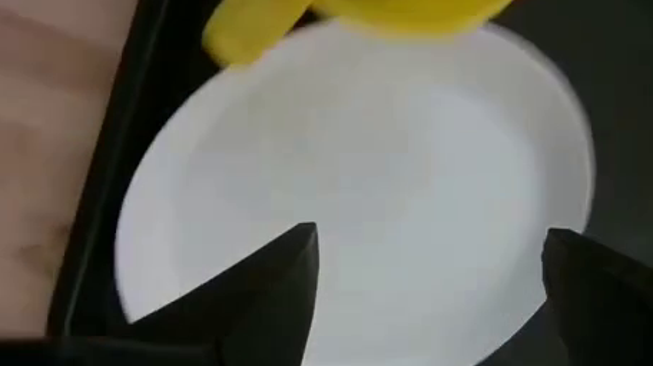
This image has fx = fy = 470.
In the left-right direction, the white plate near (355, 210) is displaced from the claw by 32 mm to the left.
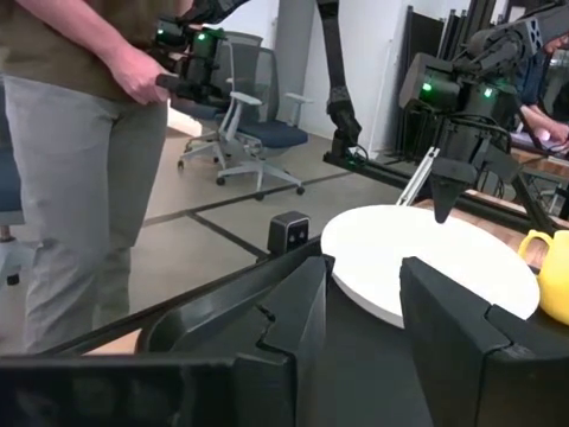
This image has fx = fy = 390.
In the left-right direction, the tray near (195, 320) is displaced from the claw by 133 mm to the left.
